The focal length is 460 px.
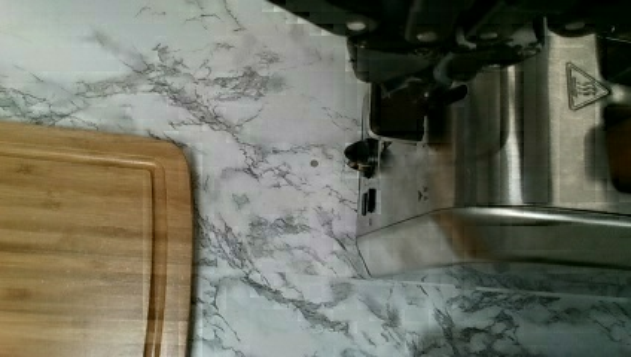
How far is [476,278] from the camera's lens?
0.369 m

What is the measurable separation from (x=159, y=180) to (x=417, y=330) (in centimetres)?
22.1

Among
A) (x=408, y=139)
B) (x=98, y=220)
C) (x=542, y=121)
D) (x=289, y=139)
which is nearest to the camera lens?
(x=542, y=121)

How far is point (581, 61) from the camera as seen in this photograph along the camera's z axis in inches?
7.53

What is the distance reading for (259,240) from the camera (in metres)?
0.347

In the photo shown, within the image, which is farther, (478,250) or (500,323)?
(500,323)

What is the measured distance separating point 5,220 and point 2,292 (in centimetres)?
4.6

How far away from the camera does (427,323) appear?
1.162 ft

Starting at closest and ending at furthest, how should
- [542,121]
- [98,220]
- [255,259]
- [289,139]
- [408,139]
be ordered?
[542,121] < [408,139] < [98,220] < [255,259] < [289,139]

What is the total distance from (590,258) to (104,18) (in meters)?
0.367

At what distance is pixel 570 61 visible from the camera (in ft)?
0.626

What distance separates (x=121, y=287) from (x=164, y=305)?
3.1 centimetres

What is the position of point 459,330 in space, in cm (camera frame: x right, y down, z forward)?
(10.6, 12.2, 35.7)

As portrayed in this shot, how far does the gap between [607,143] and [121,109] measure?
31.6 cm

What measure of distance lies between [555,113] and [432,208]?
6.6 cm

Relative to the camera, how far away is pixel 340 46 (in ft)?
1.284

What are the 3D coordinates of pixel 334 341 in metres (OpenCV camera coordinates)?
(0.009, 0.124, 0.339)

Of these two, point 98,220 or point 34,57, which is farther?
point 34,57

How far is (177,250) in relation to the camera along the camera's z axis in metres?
0.316

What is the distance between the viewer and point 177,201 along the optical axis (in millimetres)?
323

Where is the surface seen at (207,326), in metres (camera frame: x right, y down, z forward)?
(-0.081, 0.108, 0.326)

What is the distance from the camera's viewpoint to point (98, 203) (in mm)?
314

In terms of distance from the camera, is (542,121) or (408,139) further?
(408,139)
